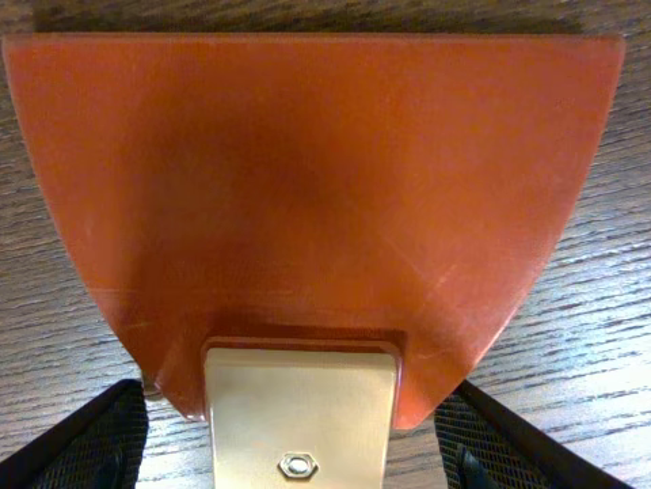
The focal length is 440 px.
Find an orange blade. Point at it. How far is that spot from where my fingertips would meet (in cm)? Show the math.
Where the fingertips would meet: at (290, 401), depth ≈ 9.5 cm
Orange blade: at (312, 188), depth ≈ 7.3 cm
Ahead = object depth - fingertip depth = 7.3 - 9.5 = -2.2 cm
Right of the fingertips ≈ 0.4 cm
Down from the fingertips ≈ -4.3 cm
Straight-line distance = √(ahead² + right² + down²) = √((-2.2)² + 0.4² + (-4.3)²) = 4.8 cm
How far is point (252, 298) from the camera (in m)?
0.08
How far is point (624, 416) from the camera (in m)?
0.10
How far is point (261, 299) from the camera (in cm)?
7.9
